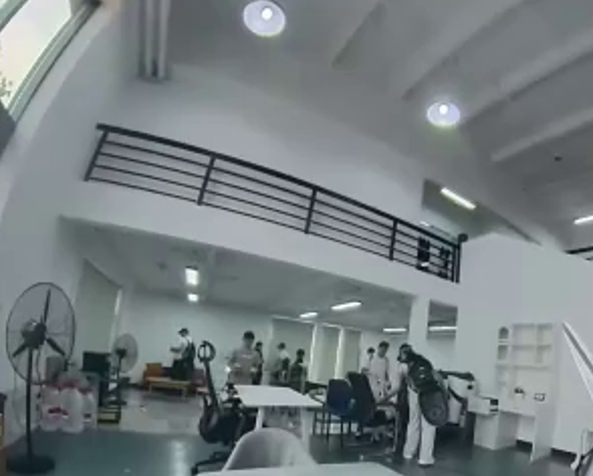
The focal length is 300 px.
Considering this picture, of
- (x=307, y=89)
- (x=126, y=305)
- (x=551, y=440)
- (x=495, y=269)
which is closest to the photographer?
(x=551, y=440)

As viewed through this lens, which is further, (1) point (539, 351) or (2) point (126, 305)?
(2) point (126, 305)

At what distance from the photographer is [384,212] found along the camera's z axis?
15.290ft

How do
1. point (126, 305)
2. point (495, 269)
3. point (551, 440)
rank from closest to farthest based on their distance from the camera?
point (551, 440)
point (495, 269)
point (126, 305)

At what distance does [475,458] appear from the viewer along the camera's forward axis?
92.51 inches

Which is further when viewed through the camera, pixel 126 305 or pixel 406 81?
pixel 126 305

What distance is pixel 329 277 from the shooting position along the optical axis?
4.433 m

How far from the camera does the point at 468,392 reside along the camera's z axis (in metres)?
3.481

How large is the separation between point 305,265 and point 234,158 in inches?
65.70

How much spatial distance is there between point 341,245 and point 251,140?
1936 mm

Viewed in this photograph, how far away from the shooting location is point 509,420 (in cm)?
271.3

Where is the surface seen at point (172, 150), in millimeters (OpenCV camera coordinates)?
(-1612, -1164, 4194)

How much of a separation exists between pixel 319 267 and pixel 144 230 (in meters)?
2.152

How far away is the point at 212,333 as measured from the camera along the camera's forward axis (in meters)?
6.547

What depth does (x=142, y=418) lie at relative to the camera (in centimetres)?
385.8

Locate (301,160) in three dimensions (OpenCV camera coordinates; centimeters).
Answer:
(5.1, -112.2, 464.2)

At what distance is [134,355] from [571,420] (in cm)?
734.8

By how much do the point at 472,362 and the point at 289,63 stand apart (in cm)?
553.3

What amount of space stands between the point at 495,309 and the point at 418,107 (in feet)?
12.823

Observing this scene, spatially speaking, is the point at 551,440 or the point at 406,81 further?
the point at 406,81

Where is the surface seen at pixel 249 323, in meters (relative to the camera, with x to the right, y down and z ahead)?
(-1.082, 1.808, 6.647)

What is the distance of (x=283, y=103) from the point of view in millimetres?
4817

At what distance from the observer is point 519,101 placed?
14.447 ft
